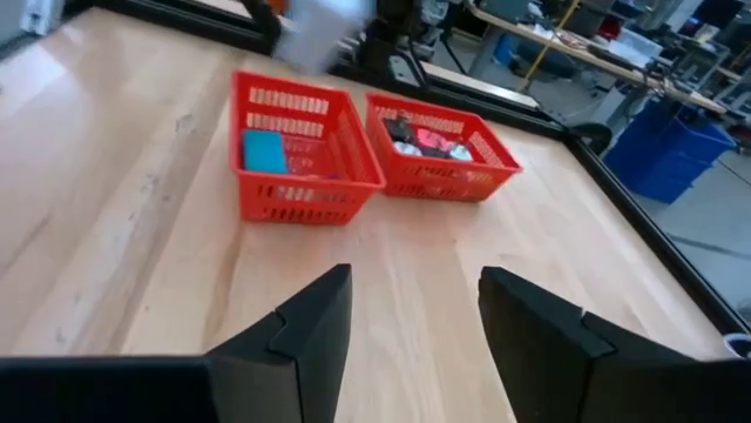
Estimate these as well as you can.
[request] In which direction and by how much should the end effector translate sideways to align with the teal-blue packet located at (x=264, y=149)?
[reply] 4.5 in to the left to line up with the teal-blue packet located at (x=264, y=149).
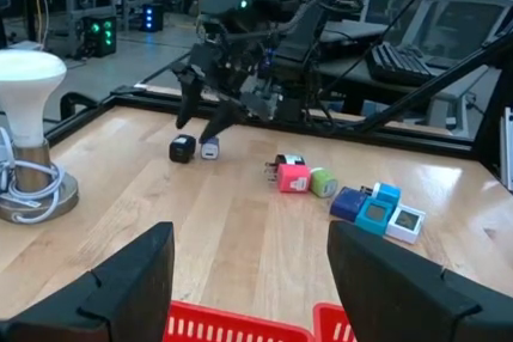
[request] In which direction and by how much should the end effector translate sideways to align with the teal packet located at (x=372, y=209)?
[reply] 7.6 in to the right to line up with the teal packet located at (x=372, y=209).
